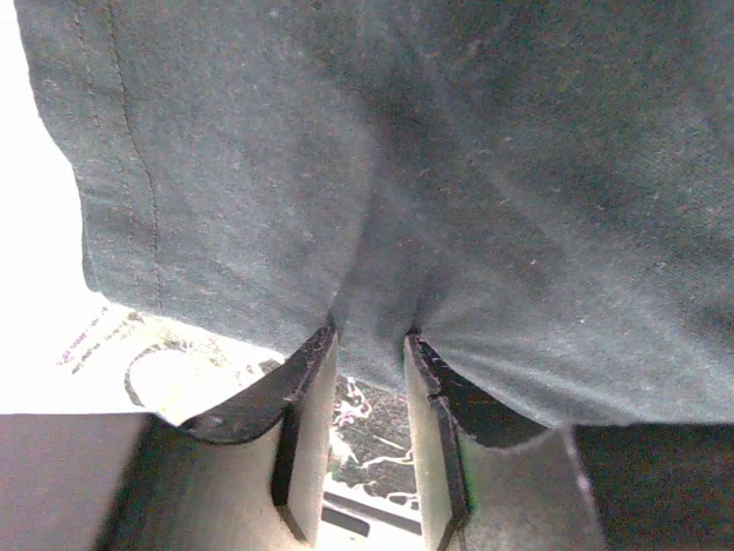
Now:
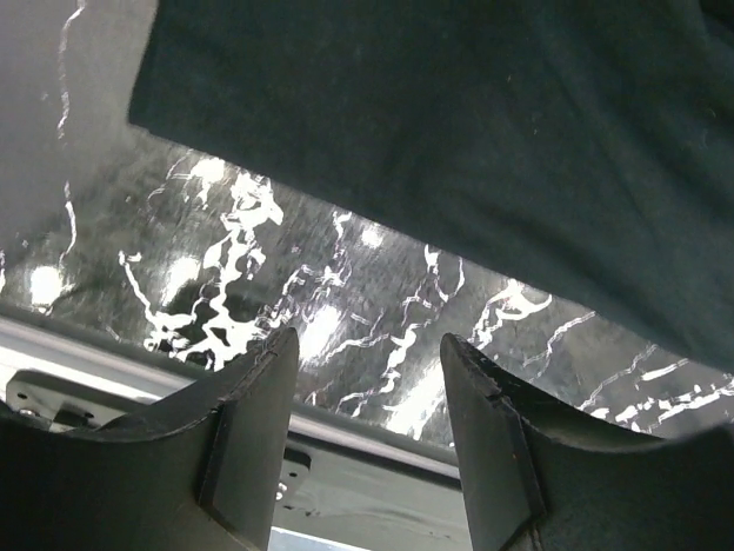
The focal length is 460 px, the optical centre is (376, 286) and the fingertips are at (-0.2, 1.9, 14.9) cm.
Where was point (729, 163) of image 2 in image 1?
out of view
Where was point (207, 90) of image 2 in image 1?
[150, 271]
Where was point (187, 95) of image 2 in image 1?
[132, 277]
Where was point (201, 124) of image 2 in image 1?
[154, 299]
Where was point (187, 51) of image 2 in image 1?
[118, 234]
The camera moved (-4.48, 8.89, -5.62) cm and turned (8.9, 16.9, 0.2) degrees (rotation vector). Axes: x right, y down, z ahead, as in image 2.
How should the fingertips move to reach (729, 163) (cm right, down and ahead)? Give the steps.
In image 1: out of view, so can't triangulate
Estimated depth ≈ 18.6 cm
Right of the camera ≈ 14.5 cm
Down from the camera ≈ -5.1 cm
Offset = (right, down, depth) - fingertips = (14.5, -5.1, 18.6) - (-0.2, 1.9, 14.9) = (14.7, -7.0, 3.7) cm
Between the fingers? no
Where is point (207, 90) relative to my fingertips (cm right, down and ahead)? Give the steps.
In image 1: (150, 271)
Lens distortion: small
Corrected for the turn = (150, 271) rotated by (-8.9, -16.9, -0.2) degrees = (-57, 349)
Parallax in x = -57 - 207 = -264 px
Pixels from centre = -57 - 376 = -433 px
Depth = (focal length × move right - pixels from centre × move ahead) / parallax = (460 × (-4.48) - (-433) × (-5.62)) / (-264) = (-2060.8 - 2433.46) / (-264) = -4494.26 / (-264) = 17.0 cm
Right of the camera = (x - centre x) × depth / focal length = (207 - 376) × 17.0 / 460 = -6.2 cm
Down from the camera = (y - centre y) × depth / focal length = (90 - 286) × 17.0 / 460 = -7.2 cm
Offset = (right, down, depth) - fingertips = (-6.2, -7.2, 17.0) - (-0.2, 1.9, 14.9) = (-6.0, -9.1, 2.1) cm
Between the fingers? no
